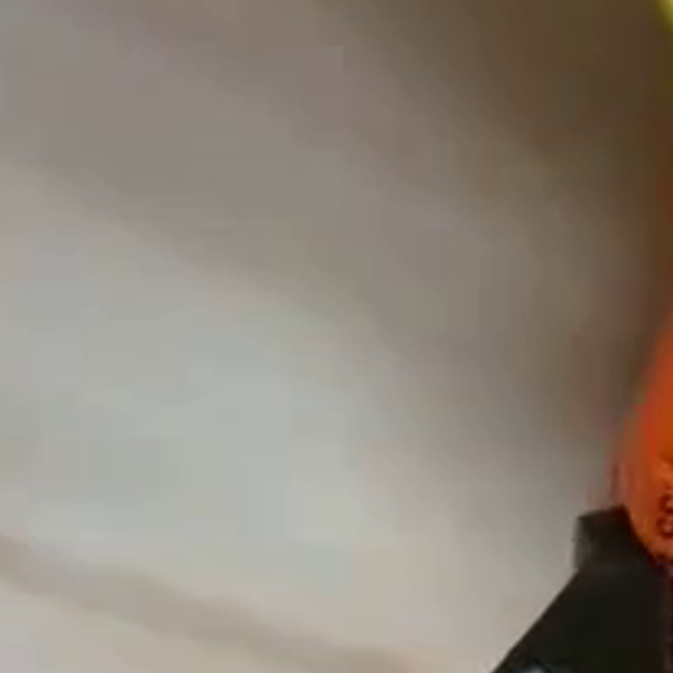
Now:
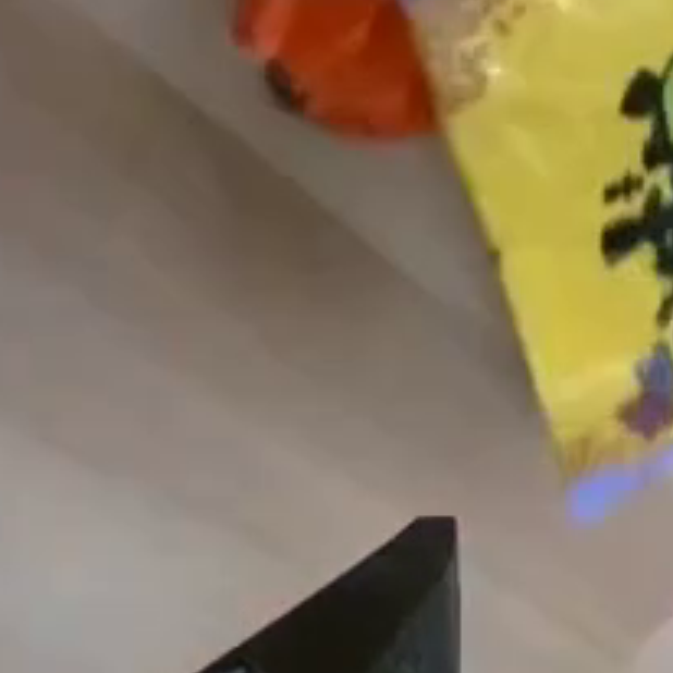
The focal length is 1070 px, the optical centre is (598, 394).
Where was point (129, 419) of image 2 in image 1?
[247, 221]
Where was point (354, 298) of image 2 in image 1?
[480, 3]
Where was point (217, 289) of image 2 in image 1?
[303, 19]
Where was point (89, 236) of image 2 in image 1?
out of view
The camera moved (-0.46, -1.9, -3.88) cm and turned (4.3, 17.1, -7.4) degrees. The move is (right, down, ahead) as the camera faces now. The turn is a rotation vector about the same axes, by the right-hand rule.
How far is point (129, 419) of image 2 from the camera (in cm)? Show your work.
Same point in image 1: (247, 221)
Lens distortion: small
Corrected for the turn = (247, 221) rotated by (-4.3, -17.1, 7.4) degrees = (-125, 210)
Disparity in x = -125 - 129 = -254 px
Pixels from centre = -125 - 598 = -723 px
Depth = (focal length * move right - pixels from centre * move ahead) / disparity = (1070 * (-0.46) - (-723) * (-3.88)) / (-254) = (-492.2 - 2805.24) / (-254) = -3297.44 / (-254) = 13.0 cm
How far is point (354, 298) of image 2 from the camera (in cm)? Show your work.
Same point in image 1: (480, 3)
Lens distortion: small
Corrected for the turn = (480, 3) rotated by (-4.3, -17.1, 7.4) degrees = (195, 33)
Disparity in y = 33 - 298 = -265 px
Pixels from centre = 33 - 394 = -361 px
Depth = (focal length * move down - pixels from centre * move ahead) / disparity = (1070 * (-1.9) - (-361) * (-3.88)) / (-265) = (-2033 - 1400.68) / (-265) = -3433.68 / (-265) = 13.0 cm
